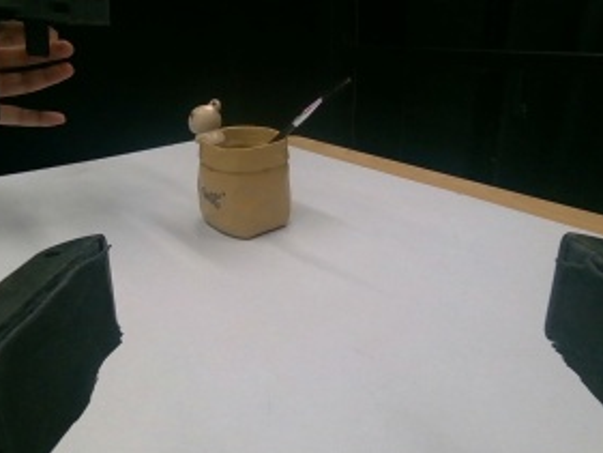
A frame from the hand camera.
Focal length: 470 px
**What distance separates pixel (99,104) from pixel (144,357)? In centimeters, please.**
Somewhere around 66.3cm.

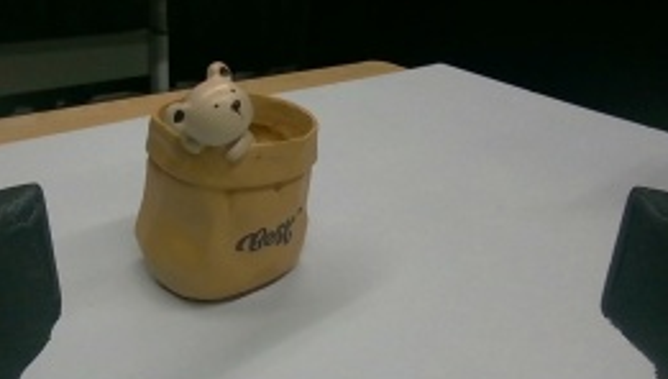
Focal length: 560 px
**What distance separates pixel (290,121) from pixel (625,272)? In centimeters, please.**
Somewhere around 20.9cm.

